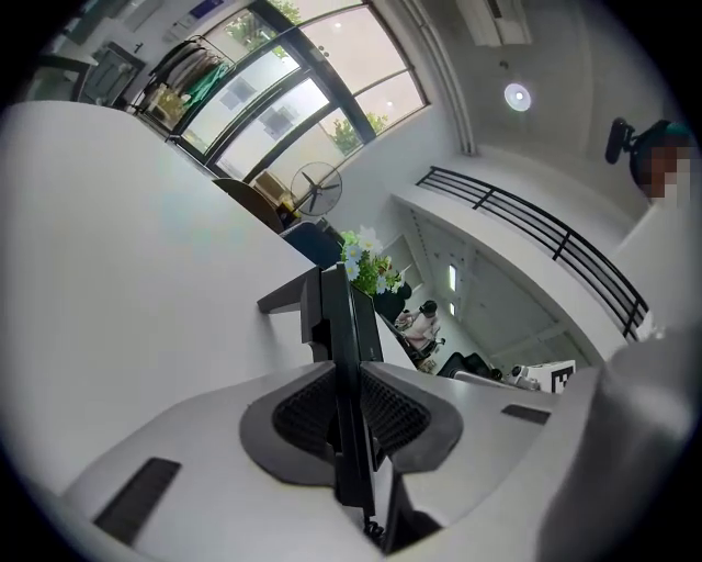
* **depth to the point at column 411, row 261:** 17 ft
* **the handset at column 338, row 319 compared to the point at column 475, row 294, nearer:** the handset at column 338, row 319
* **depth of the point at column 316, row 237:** 2 ft
